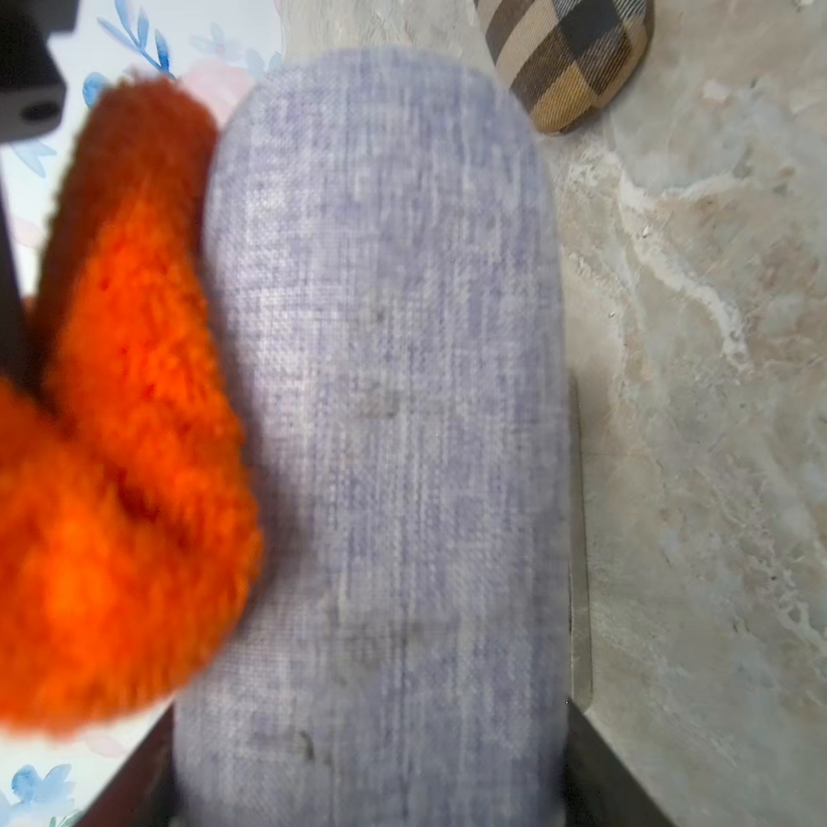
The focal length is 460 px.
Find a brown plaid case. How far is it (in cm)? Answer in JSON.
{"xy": [571, 65], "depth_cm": 18.9}
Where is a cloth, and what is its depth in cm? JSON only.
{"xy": [20, 515], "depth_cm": 5.2}
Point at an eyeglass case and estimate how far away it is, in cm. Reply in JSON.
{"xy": [384, 429], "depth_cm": 6.2}
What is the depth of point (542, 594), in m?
0.07
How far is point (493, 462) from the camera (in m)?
0.07
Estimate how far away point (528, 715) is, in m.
0.07
